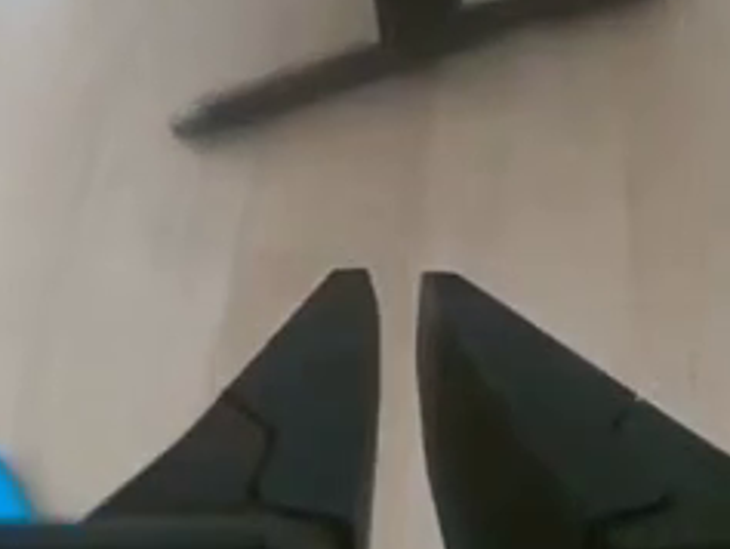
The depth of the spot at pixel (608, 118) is 24 centimetres.
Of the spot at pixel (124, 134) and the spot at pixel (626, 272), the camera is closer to the spot at pixel (626, 272).
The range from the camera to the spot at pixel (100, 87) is 28 centimetres.
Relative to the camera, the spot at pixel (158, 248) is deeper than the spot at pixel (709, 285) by 3 centimetres.
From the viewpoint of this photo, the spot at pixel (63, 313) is 25 centimetres away.
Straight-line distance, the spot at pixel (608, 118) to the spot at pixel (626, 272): 4 centimetres.
